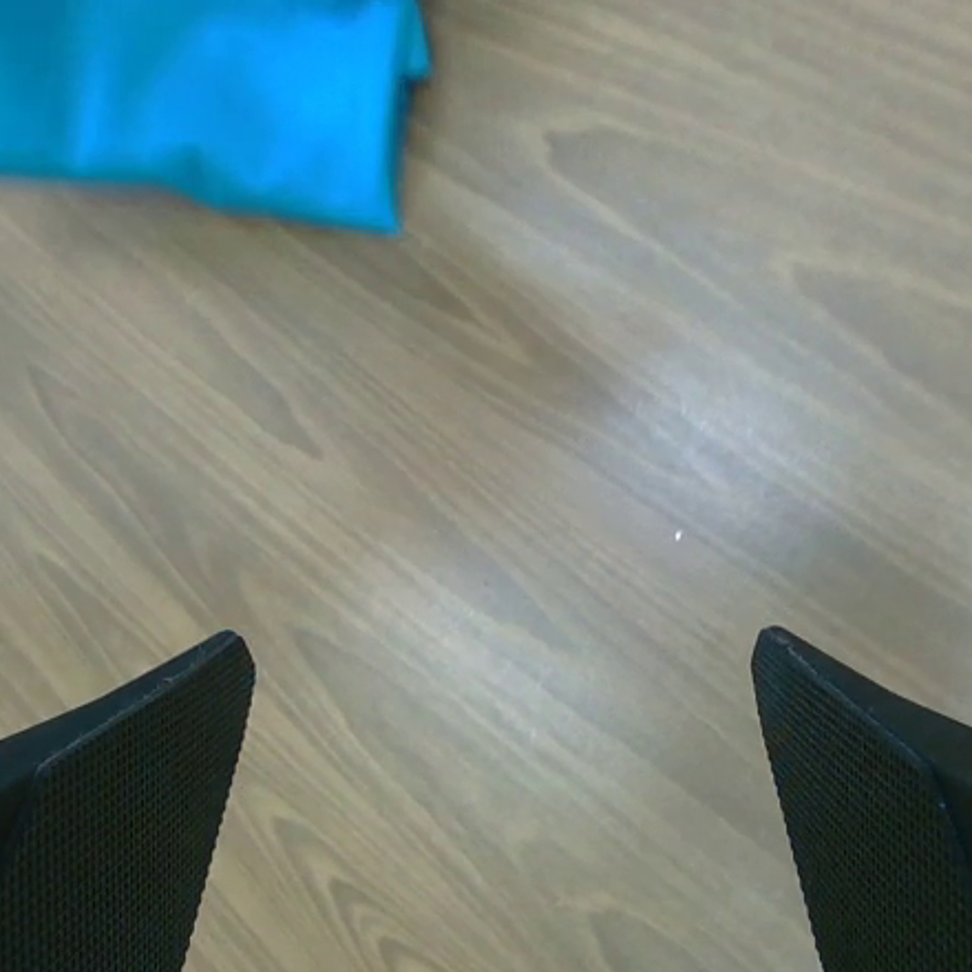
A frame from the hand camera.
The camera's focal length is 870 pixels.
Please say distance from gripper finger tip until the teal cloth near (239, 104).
Looks like 27.2 cm.

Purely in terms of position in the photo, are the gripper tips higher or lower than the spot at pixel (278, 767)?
In the photo, the gripper tips appear higher than the spot at pixel (278, 767).

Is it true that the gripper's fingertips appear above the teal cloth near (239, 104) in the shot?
No.

